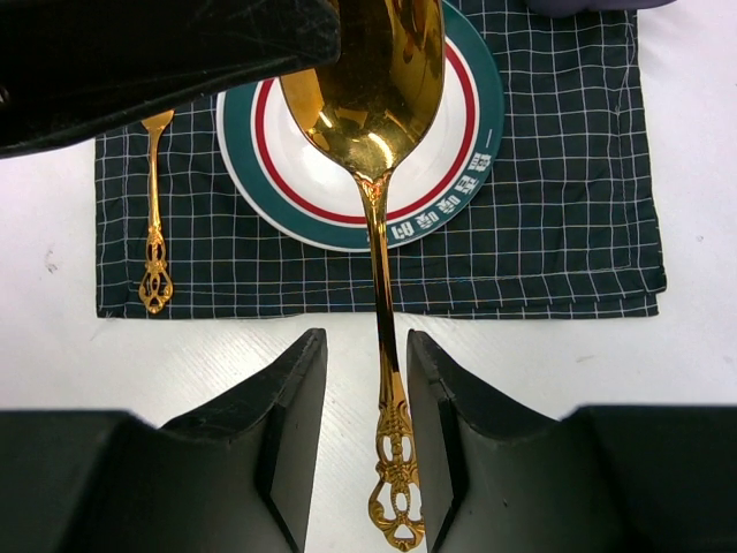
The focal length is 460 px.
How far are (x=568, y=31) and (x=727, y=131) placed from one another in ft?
0.434

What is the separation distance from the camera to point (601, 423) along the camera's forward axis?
0.108 ft

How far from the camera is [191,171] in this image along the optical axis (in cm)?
33.3

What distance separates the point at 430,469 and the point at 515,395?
24.3 centimetres

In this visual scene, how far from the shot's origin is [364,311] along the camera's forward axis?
0.315m

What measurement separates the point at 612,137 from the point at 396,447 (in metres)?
0.274

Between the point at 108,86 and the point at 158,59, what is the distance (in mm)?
11

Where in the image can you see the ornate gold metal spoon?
[381,277]

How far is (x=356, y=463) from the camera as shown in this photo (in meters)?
0.312

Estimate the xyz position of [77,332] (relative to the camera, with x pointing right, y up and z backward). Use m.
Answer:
(-0.212, -0.043, -0.333)

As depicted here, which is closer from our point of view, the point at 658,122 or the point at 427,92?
the point at 427,92

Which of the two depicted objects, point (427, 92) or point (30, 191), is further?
point (30, 191)

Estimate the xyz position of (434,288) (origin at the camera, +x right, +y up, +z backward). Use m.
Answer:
(0.048, -0.009, -0.314)

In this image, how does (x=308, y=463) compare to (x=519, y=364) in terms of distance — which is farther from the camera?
(x=519, y=364)

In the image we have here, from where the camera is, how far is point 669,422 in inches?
1.30

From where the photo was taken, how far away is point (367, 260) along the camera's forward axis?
0.316 m

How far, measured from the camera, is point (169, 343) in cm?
32.8

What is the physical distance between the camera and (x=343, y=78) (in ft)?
0.385
